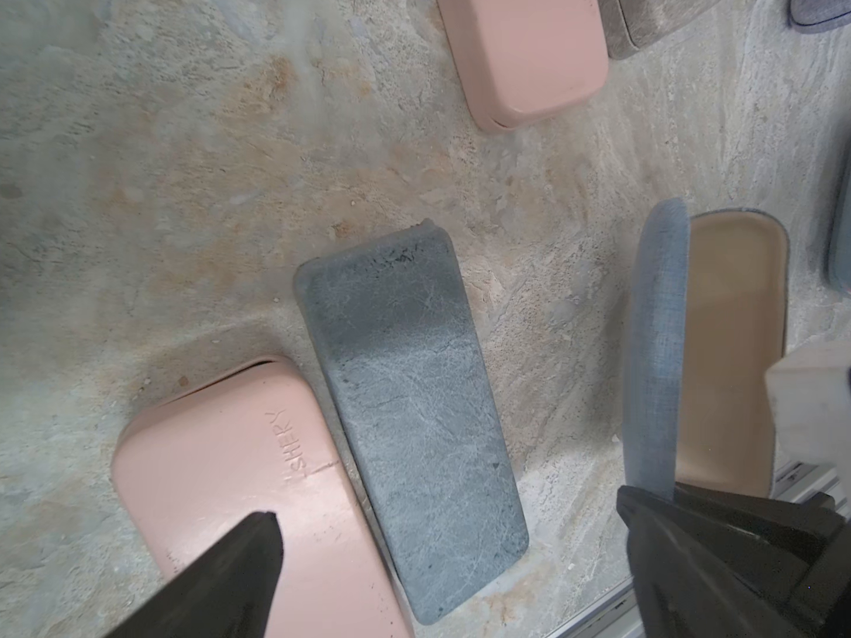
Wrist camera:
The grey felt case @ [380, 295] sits 153 millimetres from the camera.
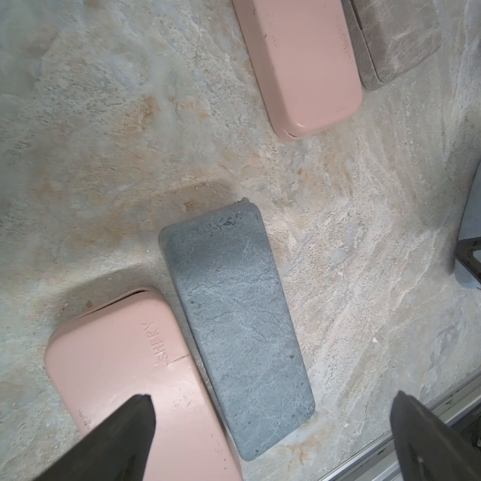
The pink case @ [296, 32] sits 175 millimetres from the camera.
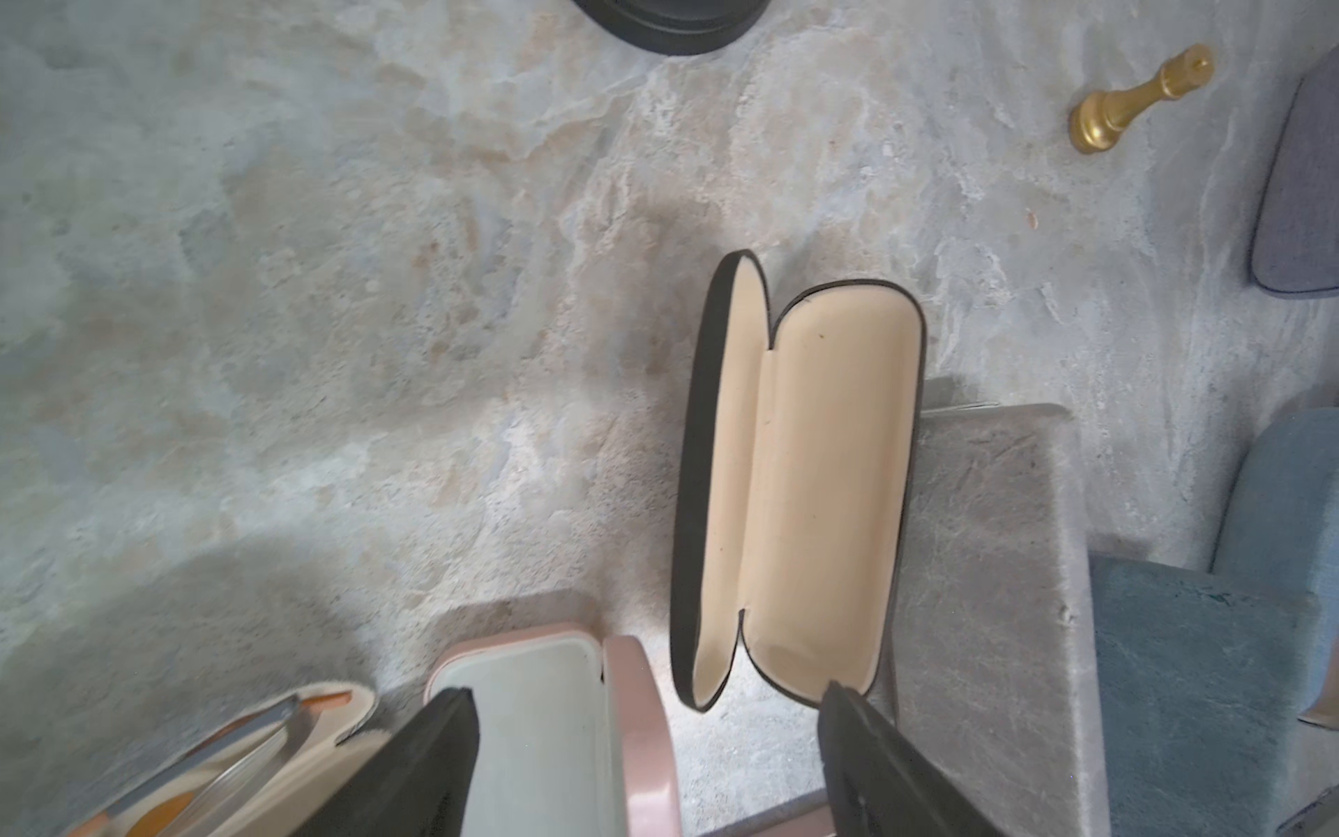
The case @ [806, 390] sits 207 millimetres from the camera.
